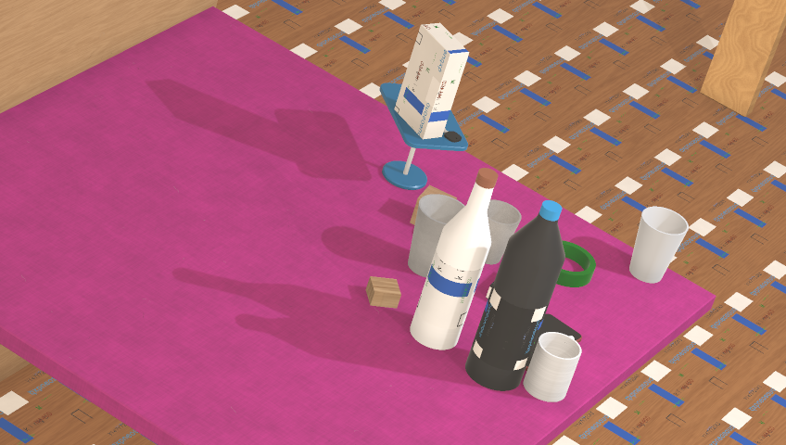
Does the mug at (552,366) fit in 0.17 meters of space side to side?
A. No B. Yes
B.
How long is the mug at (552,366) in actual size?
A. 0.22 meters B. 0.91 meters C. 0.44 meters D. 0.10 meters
D.
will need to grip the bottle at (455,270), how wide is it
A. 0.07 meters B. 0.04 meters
A.
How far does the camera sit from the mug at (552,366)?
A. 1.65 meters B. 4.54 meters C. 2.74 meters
B.
